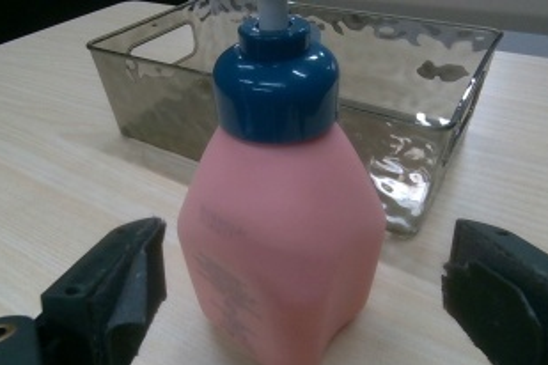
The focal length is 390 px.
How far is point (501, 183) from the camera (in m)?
0.265
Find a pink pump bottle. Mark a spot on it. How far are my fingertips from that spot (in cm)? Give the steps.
Where the fingertips would meet: pixel (299, 234), depth ≈ 11.2 cm
Pink pump bottle: pixel (281, 218), depth ≈ 11.6 cm
Forward = object depth - fingertip depth = 11.6 - 11.2 = 0.4 cm
Right of the fingertips ≈ -0.5 cm
Down from the fingertips ≈ -0.5 cm
Total distance = √(forward² + right² + down²) = √(0.4² + (-0.5)² + (-0.5)²) = 0.8 cm
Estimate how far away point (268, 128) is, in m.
0.107
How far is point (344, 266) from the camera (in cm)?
13.7
